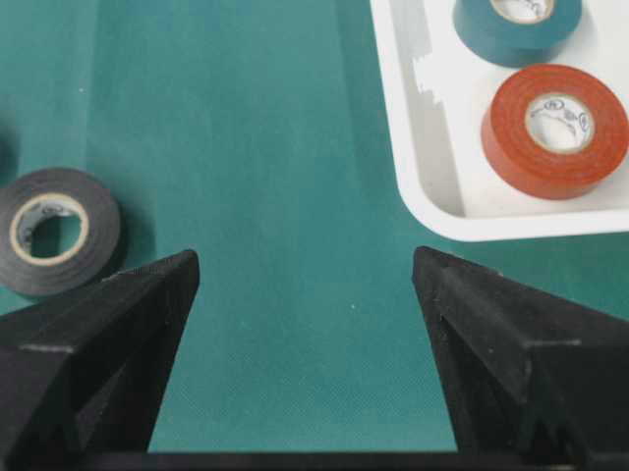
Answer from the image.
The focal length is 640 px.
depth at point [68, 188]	12.3 inches.
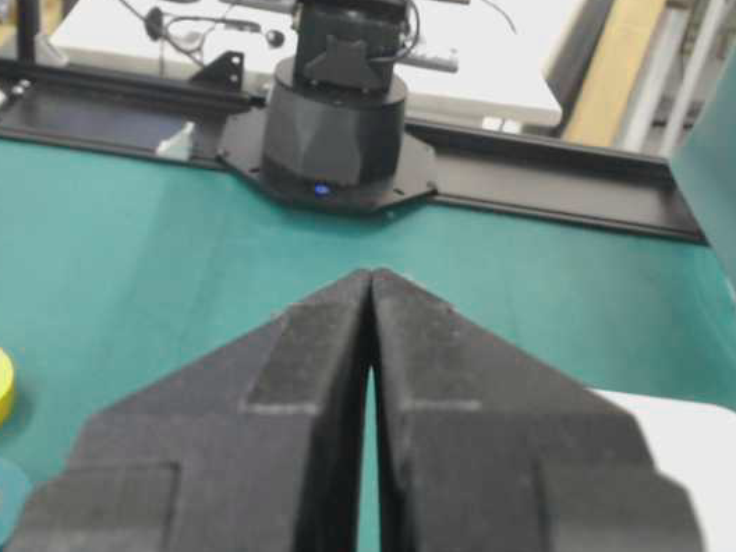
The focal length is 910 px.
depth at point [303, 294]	26.5 inches.
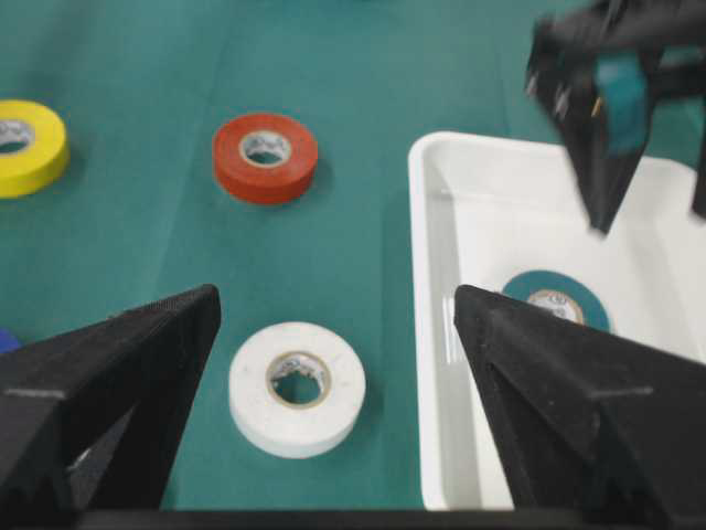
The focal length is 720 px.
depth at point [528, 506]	4.5 inches.
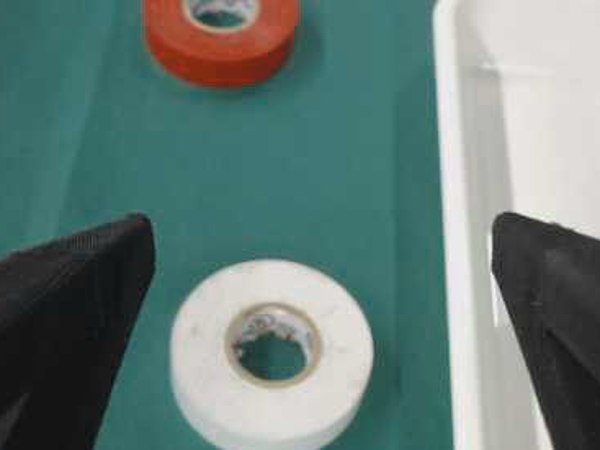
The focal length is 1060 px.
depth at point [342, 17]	21.0 inches.
